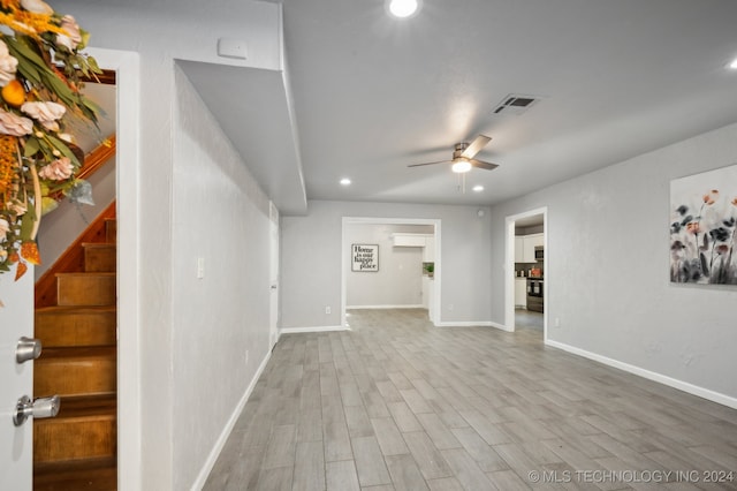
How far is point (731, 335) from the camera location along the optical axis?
2689 millimetres

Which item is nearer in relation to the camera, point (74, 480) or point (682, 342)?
point (74, 480)

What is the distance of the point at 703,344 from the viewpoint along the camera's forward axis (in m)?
2.88

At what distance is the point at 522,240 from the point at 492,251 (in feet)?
10.3

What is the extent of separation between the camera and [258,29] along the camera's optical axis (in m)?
1.41

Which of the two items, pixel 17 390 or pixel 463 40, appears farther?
pixel 463 40

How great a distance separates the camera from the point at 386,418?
2.48 metres

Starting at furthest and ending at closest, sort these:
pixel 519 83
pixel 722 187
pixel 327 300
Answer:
pixel 327 300, pixel 722 187, pixel 519 83

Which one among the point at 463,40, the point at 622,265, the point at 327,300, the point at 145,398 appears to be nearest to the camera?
the point at 145,398

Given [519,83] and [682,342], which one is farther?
[682,342]

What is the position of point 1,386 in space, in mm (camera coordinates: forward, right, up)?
(666, -779, -300)

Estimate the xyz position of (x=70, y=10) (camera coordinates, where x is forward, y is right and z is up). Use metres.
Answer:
(1.33, -1.26, 0.99)

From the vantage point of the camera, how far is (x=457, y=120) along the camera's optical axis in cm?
256

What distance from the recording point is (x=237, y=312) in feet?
8.37

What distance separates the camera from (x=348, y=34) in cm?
161

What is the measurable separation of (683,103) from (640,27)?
4.04 feet

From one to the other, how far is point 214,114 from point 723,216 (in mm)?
4166

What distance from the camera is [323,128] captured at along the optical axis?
107 inches

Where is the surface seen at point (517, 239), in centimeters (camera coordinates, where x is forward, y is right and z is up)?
(884, 421, 18)

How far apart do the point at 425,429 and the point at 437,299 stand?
13.1 ft

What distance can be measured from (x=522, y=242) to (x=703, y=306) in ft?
20.1

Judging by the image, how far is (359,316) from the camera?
283 inches

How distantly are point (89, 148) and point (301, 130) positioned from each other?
173 cm
